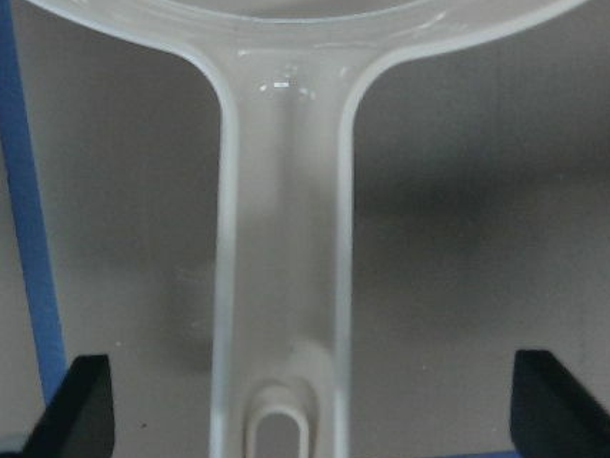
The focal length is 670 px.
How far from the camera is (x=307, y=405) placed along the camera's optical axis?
0.524ft

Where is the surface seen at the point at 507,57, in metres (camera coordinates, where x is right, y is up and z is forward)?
(0.066, 0.056, 0.220)

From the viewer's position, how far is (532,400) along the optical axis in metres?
0.14

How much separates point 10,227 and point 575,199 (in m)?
0.19

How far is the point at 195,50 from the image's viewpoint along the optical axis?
158mm

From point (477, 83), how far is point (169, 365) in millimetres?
143

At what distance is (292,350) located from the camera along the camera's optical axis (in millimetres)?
161

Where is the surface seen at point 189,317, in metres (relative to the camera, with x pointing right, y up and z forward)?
(-0.040, -0.031, 0.232)

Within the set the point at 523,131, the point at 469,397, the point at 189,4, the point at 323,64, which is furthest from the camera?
the point at 469,397

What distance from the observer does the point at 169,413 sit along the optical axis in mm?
240

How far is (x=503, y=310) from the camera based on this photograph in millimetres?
241

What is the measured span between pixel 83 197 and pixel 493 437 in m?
0.17

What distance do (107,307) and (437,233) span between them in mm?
116

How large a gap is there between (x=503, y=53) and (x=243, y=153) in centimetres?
10.7

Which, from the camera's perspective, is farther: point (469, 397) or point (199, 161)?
point (469, 397)

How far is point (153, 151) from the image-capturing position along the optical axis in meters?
0.22

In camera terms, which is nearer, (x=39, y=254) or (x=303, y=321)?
(x=303, y=321)

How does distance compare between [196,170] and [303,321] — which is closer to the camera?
[303,321]

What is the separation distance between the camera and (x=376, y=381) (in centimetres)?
24.3

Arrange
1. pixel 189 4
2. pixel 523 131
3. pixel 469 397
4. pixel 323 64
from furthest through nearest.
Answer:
pixel 469 397 > pixel 523 131 > pixel 189 4 > pixel 323 64

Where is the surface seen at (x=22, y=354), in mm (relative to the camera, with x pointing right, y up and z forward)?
(-99, -44, 231)

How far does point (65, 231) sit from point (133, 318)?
1.50 inches

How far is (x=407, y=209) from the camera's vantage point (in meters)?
0.23
